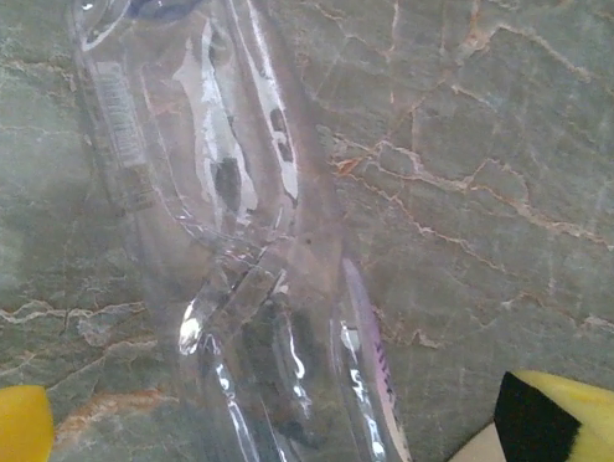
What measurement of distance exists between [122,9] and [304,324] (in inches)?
3.34

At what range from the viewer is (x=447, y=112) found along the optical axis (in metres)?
0.20

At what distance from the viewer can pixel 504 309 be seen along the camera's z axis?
0.21m

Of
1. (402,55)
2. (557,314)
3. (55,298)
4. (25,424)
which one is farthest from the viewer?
(557,314)

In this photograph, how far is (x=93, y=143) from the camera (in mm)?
139

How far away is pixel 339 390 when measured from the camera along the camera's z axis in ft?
0.39

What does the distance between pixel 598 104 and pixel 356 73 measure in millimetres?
131

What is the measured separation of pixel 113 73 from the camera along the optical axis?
110mm

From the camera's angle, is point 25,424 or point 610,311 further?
point 610,311

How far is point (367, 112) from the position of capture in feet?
0.59

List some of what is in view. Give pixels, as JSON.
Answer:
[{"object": "crushed clear bottle", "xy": [235, 229]}]

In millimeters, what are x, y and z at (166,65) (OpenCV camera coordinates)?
(-32, -37, 106)

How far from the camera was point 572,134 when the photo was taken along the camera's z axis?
229 mm

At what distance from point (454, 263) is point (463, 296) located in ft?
0.05

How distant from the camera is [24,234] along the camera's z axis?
0.13m

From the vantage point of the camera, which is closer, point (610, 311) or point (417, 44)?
point (417, 44)

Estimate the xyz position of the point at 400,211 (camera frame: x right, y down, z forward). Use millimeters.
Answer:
(35, -7, 188)
